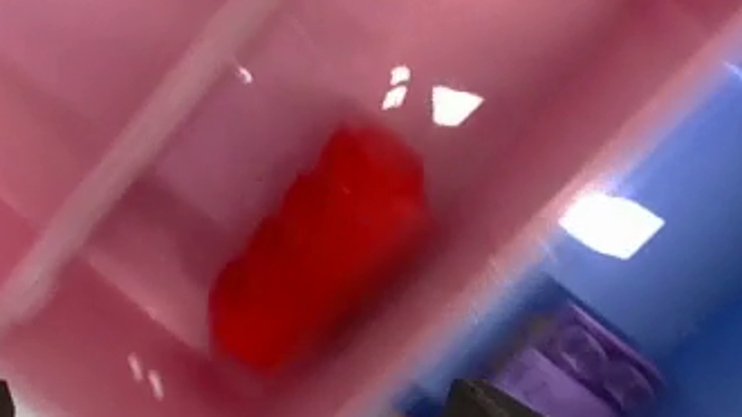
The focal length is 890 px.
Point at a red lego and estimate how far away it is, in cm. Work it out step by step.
Pixel: (317, 243)
Edges: (268, 212), (375, 300)
Span in the image = √((375 − 268)² + (300 − 212)²) = 139 px
True span ≈ 3.5 cm
Distance = focal length × true span / span in the image = 890 × 3.5 / 139 = 22.4 cm
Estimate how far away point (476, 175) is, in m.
0.236
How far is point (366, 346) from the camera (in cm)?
21.4
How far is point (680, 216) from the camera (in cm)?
23.8
